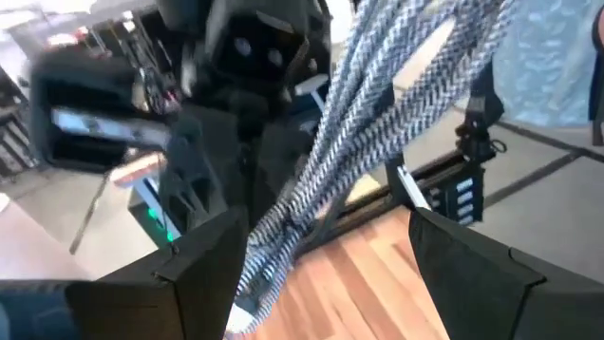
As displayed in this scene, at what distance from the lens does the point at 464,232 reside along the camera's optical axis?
0.273ft

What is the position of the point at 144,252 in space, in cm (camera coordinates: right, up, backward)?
(-120.2, -62.9, -234.1)

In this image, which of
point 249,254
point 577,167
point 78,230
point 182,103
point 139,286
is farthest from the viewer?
point 78,230

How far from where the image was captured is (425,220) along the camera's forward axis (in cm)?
9.5

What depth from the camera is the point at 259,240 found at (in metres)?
0.11

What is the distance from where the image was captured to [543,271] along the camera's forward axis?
0.206ft

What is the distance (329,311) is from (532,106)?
2.31 m

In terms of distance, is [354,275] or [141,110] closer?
[141,110]

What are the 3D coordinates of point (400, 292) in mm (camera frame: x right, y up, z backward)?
(183, -229, -567)

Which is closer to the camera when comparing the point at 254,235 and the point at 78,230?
the point at 254,235

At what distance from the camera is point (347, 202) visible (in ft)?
2.64

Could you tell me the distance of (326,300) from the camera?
60.1cm

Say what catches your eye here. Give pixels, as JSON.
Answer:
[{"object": "cable", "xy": [397, 103]}]

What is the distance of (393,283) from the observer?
588 millimetres

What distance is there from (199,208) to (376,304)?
50.3 centimetres

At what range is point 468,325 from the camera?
0.07 metres

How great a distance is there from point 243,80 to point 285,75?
24 mm

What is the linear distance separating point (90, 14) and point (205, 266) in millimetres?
5722
